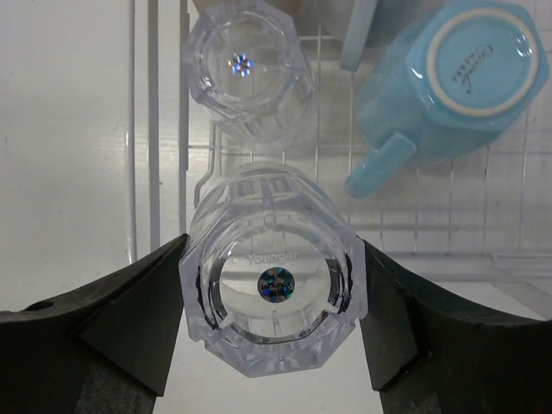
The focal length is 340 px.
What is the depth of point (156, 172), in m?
0.323
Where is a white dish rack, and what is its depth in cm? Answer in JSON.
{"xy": [143, 129], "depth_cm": 32.2}
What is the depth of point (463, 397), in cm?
6.0
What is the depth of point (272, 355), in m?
0.114
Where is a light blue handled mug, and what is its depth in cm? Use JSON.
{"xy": [449, 85], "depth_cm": 14.9}
